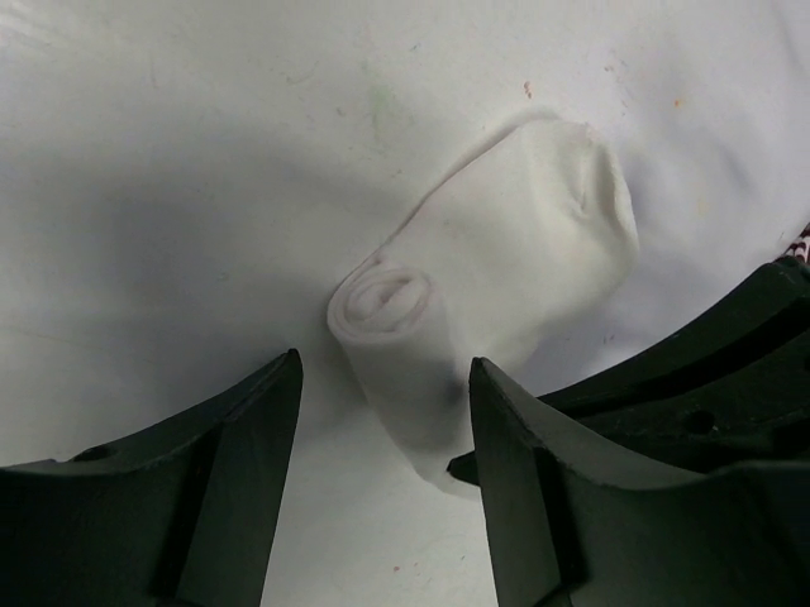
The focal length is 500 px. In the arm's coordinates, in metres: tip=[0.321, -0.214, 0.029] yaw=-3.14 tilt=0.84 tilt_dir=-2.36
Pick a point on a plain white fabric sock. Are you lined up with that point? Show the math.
Plain white fabric sock: pixel (524, 239)
Going straight down, the gripper lands at: (382, 365)
Error right in the picture ≈ 0.063 m
Error up in the picture ≈ 0.031 m
Picture right, in the arm's axes = (cos(yaw), sin(yaw)) = (cos(-3.14), sin(-3.14)) = (-1.000, -0.002)
Picture up, in the arm's axes = (-sin(yaw), cos(yaw)) = (0.002, -1.000)
Move = error right × picture right + error up × picture up = 0.063 × (-1.000, -0.002) + 0.031 × (0.002, -1.000) = (-0.063, -0.031) m
Target = tip + move = (0.321, -0.214) + (-0.063, -0.031) = (0.258, -0.245) m
Distance to move = √((-0.063)² + (-0.031)²) = 0.070 m
Lined up (within 0.02 m)? 0.070 ≥ 0.02, so no
